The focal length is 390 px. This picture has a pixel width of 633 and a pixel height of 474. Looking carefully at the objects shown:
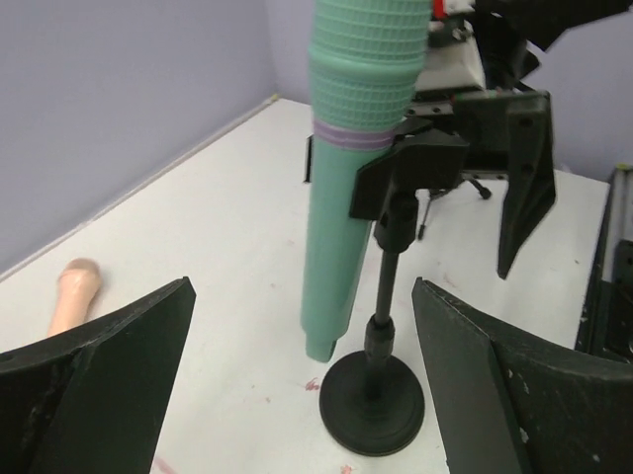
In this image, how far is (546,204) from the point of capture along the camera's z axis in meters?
0.29

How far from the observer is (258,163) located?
0.75 metres

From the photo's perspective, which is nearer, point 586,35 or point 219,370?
point 219,370

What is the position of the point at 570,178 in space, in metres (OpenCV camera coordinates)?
(0.438, -0.111, 0.670)

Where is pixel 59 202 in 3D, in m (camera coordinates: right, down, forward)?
(-0.412, -0.062, 0.609)

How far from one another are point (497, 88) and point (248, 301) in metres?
0.37

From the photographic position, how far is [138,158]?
0.71m

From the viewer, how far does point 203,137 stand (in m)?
0.82

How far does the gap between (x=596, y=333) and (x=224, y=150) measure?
68.5cm

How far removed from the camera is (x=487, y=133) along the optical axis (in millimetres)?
276

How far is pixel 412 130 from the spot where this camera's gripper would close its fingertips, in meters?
0.11

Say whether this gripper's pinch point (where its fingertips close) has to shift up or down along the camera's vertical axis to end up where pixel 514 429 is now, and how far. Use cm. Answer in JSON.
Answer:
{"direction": "down", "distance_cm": 1.7}

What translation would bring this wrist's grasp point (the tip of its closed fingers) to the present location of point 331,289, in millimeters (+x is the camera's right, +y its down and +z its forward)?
(13, 8, 65)

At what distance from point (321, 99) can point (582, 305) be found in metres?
0.49

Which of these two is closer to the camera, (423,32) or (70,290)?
(423,32)

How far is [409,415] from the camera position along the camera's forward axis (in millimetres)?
390

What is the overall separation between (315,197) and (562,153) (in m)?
0.71

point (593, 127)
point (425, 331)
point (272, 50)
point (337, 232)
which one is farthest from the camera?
point (272, 50)

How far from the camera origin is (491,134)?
27.5cm

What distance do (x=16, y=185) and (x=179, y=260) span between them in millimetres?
252

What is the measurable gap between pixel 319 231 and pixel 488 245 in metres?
0.45

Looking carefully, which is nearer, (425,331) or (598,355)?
(425,331)

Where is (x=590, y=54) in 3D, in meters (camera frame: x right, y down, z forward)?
(0.427, -0.294, 0.601)

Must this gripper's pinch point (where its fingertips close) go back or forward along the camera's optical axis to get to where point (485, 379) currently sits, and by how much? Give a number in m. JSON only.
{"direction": "back", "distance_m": 0.063}

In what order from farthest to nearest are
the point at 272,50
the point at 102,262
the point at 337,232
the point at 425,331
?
the point at 272,50 > the point at 102,262 > the point at 337,232 > the point at 425,331

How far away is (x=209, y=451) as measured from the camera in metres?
0.38

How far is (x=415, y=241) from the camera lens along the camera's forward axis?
58.0 centimetres
